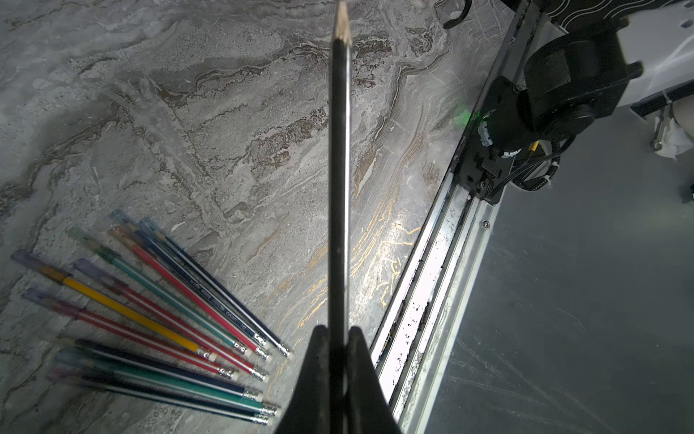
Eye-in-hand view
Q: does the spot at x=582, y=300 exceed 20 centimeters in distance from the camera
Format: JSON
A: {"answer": true}
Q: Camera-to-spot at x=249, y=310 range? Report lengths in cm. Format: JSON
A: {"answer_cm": 24.8}
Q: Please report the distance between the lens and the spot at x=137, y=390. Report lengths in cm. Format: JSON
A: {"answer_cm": 21.4}
